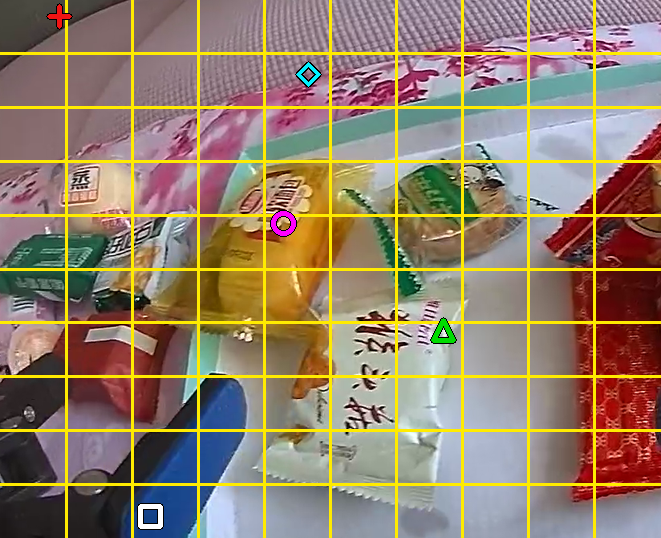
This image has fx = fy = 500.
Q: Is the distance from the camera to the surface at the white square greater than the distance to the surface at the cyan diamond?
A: Nope.
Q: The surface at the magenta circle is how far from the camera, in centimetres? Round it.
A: Approx. 19 cm.
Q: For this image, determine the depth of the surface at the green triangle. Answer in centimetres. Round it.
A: Approx. 18 cm.
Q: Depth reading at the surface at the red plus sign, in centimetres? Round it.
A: Approx. 88 cm.
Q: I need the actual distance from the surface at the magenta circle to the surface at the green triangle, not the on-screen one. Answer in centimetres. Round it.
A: Approx. 7 cm.
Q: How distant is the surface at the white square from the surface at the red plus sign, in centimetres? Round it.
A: Approx. 116 cm.
